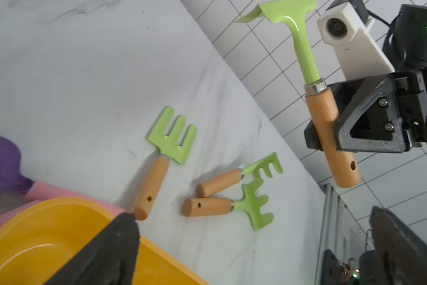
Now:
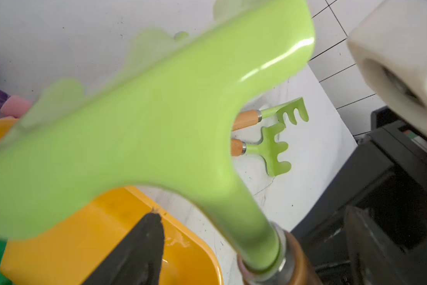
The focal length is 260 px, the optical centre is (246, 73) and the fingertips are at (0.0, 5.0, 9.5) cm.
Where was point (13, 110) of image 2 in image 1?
[38, 194]
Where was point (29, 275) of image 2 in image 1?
out of view
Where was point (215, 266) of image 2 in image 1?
out of view
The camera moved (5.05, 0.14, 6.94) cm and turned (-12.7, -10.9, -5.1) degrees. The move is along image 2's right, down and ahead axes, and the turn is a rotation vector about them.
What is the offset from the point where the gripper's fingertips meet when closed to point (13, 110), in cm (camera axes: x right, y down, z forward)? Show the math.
Same point in image 1: (38, 194)
Lens distortion: small
With the camera's turn undone = (38, 194) rotated by (12.7, 10.9, 5.1) degrees = (113, 107)
Parallax in x = 113 - 13 = 100 px
Pixels from centre = 113 - 246 = -133 px
Depth = (focal length × move right - pixels from centre × move ahead) / parallax = (260 × 5.05 - (-133) × 6.94) / 100 = (1313 - (-923.02)) / 100 = 2236.02 / 100 = 22.4 cm
Right of the camera ≈ -20.2 cm
Down from the camera ≈ 3.0 cm
Offset = (right, down, depth) - fingertips = (-20.2, 3.0, 22.4) - (0.0, 5.0, 9.5) = (-20.2, -2.0, 12.9) cm
Would closing now pinch that exact spot? no
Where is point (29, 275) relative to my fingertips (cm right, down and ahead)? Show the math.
Same point in image 1: out of view, so can't triangulate
Estimated depth ≈ 20.4 cm
Right of the camera ≈ -17.2 cm
Down from the camera ≈ 14.9 cm
Offset = (right, down, depth) - fingertips = (-17.2, 14.9, 20.4) - (0.0, 5.0, 9.5) = (-17.2, 9.9, 10.9) cm
Would closing now pinch that exact spot? no
